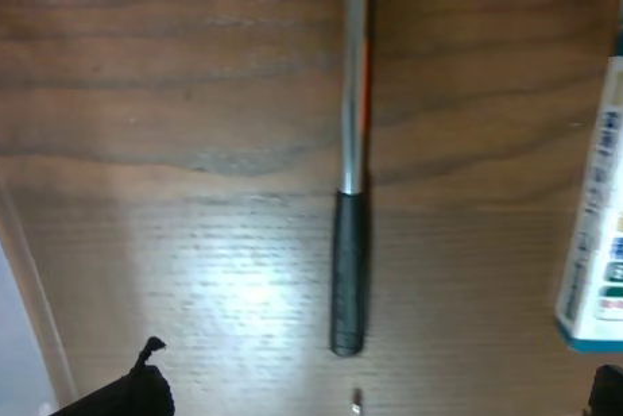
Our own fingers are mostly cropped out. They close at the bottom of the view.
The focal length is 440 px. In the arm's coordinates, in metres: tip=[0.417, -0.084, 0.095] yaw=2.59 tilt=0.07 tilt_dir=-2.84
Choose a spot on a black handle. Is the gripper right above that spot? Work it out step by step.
Black handle: pixel (351, 203)
Going straight down, the gripper lands at: (366, 238)
Error right in the image: about -0.006 m
Error up in the image: about 0.016 m
Image right, in the arm's axes = (cos(yaw), sin(yaw)) = (cos(2.59), sin(2.59)) = (-0.852, 0.524)
Image up, in the arm's axes = (-sin(yaw), cos(yaw)) = (-0.524, -0.852)
Move = error right * image right + error up * image up = -0.006 * (-0.852, 0.524) + 0.016 * (-0.524, -0.852) = (-0.003, -0.017) m
Target = tip + move = (0.417, -0.084) + (-0.003, -0.017) = (0.414, -0.101) m
Length of the move = sqrt((-0.003)^2 + (-0.017)^2) = 0.017 m
Lined up (within 0.02 m)? 0.017 < 0.02, so yes
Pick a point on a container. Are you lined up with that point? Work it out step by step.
Container: pixel (10, 377)
Going straight down, the gripper lands at: (366, 238)
Error right in the image: about -0.183 m
Error up in the image: about -0.081 m
Image right, in the arm's axes = (cos(yaw), sin(yaw)) = (cos(2.59), sin(2.59)) = (-0.852, 0.524)
Image up, in the arm's axes = (-sin(yaw), cos(yaw)) = (-0.524, -0.852)
Move = error right * image right + error up * image up = -0.183 * (-0.852, 0.524) + (-0.081) * (-0.524, -0.852) = (0.198, -0.027) m
Target = tip + move = (0.417, -0.084) + (0.198, -0.027) = (0.615, -0.111) m
Length of the move = sqrt(0.198^2 + (-0.027)^2) = 0.200 m
Lined up (within 0.02 m)? 0.200 >= 0.02, so no
